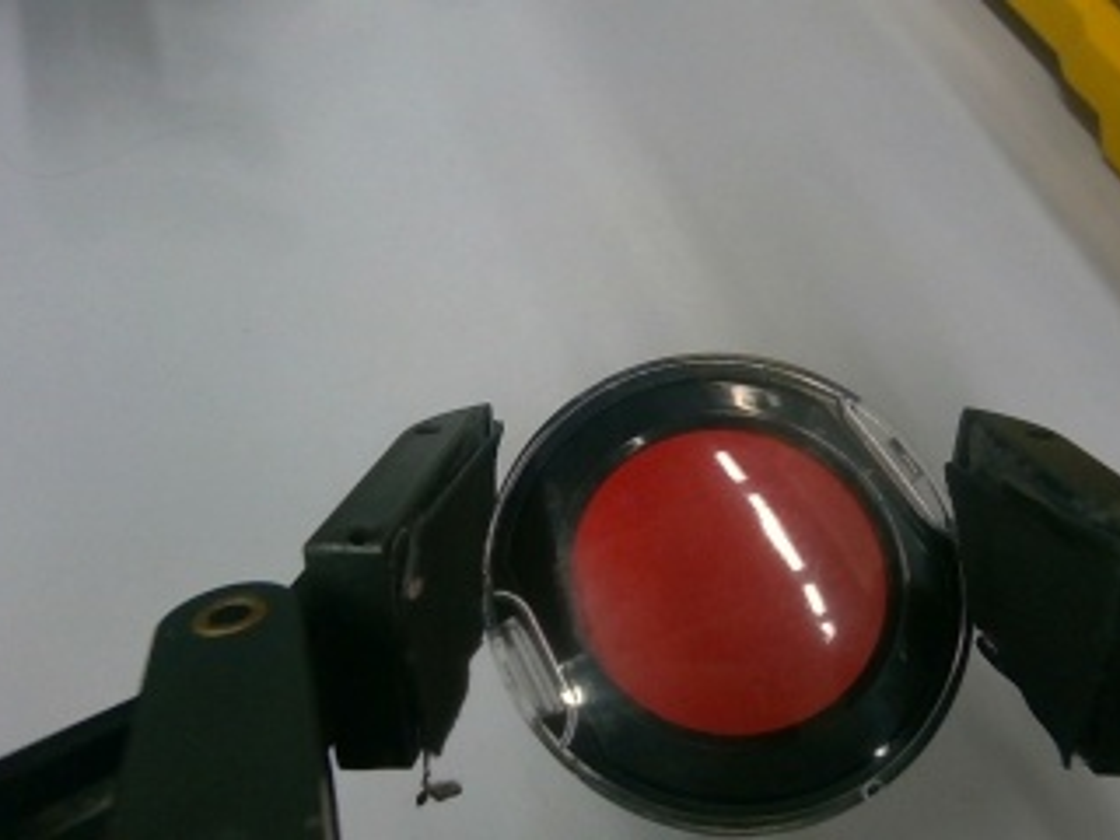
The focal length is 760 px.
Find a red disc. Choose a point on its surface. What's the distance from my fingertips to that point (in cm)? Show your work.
Where the fingertips would meet: pixel (706, 477), depth ≈ 11.2 cm
Red disc: pixel (729, 579), depth ≈ 8.1 cm
Forward = object depth - fingertip depth = 8.1 - 11.2 = -3.1 cm
Right of the fingertips ≈ 0.0 cm
Down from the fingertips ≈ 0.8 cm
Distance = sqrt(forward^2 + right^2 + down^2) = sqrt((-3.1)^2 + 0.0^2 + 0.8^2) = 3.2 cm
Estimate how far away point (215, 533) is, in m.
0.18
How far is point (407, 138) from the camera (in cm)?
22.7
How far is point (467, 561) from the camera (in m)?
0.08
